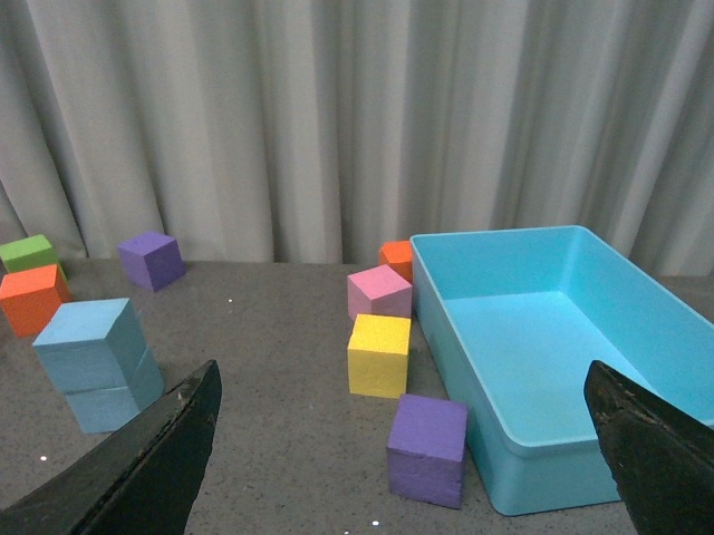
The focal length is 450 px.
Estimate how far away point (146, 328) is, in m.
0.57
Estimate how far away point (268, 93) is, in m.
0.63
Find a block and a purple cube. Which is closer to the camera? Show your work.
Block: pixel (377, 350), depth ≈ 42.8 cm
Purple cube: pixel (427, 437), depth ≈ 34.6 cm
Compare the depths: 34.6 < 42.8
Closer: purple cube
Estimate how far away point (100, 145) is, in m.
0.61
